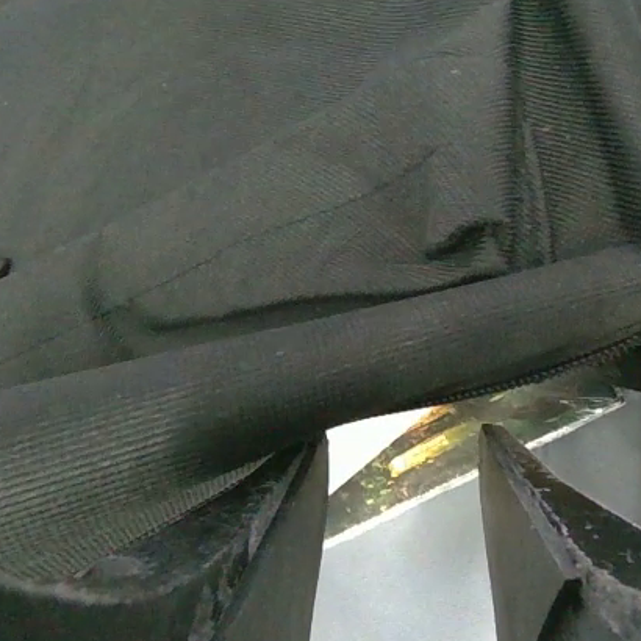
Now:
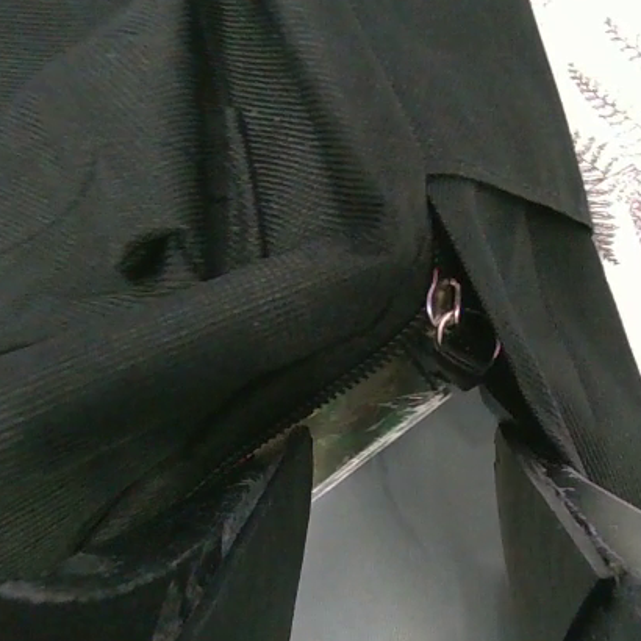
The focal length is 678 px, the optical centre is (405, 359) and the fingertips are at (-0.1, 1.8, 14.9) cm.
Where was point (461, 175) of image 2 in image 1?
out of view
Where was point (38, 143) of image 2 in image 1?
[367, 133]
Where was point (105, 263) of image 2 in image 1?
[402, 238]
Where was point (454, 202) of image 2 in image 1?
out of view
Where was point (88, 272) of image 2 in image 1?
[383, 243]
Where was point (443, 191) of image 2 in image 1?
out of view
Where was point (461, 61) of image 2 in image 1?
out of view
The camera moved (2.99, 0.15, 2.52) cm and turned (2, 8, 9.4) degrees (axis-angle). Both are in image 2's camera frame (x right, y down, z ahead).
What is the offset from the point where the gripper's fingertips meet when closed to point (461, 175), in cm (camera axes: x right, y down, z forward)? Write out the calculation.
Match in image 1: out of view, so can't triangulate
Estimated depth ≈ 14.0 cm
Right of the camera = (x − centre x) × depth ÷ focal length = (461 − 405) × 14.0 ÷ 678 = 1.2 cm
Down from the camera = (y − centre y) × depth ÷ focal length = (175 − 359) × 14.0 ÷ 678 = -3.8 cm
Offset = (right, down, depth) − fingertips = (1.2, -3.8, 14.0) − (-0.1, 1.8, 14.9) = (1.3, -5.6, -0.9) cm
Between the fingers? no
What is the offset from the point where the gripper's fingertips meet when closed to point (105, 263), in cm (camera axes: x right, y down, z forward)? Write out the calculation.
Match in image 1: (402, 238)
Lens distortion: small
Corrected for the turn = (402, 238) rotated by (-2, -8, -9.4) degrees = (289, 271)
Shift in x = 289 − 105 = 184 px
Pixels from centre = 289 − 405 = -116 px
Depth = (focal length × move right − pixels from centre × move ahead) ÷ shift = (678 × 2.99 − (-116) × 2.52) ÷ 184 = (2027.22 − (-292.32)) ÷ 184 = 2319.54 ÷ 184 = 12.6 cm
Right of the camera = (x − centre x) × depth ÷ focal length = (105 − 405) × 12.6 ÷ 678 = -5.6 cm
Down from the camera = (y − centre y) × depth ÷ focal length = (263 − 359) × 12.6 ÷ 678 = -1.8 cm
Offset = (right, down, depth) − fingertips = (-5.6, -1.8, 12.6) − (-0.1, 1.8, 14.9) = (-5.5, -3.6, -2.3) cm
Between the fingers? no
